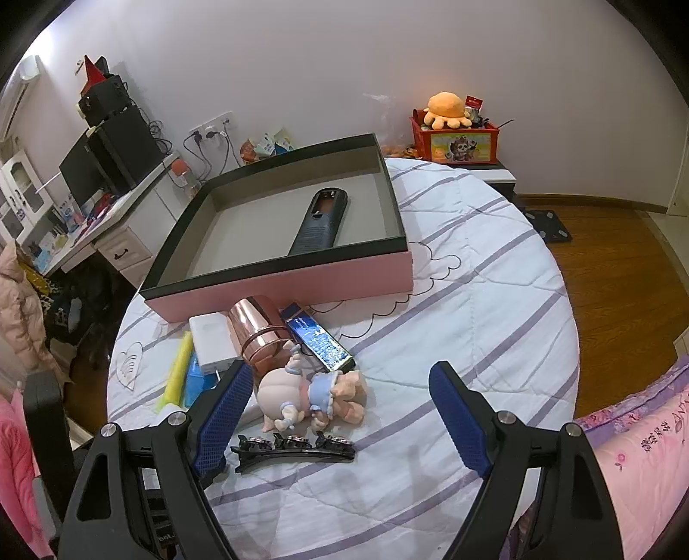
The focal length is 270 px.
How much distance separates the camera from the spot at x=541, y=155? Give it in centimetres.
95.5
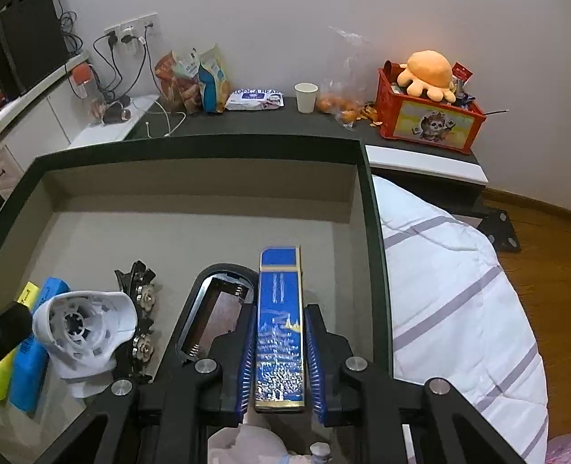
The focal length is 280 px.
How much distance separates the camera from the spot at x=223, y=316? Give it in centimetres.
13.8
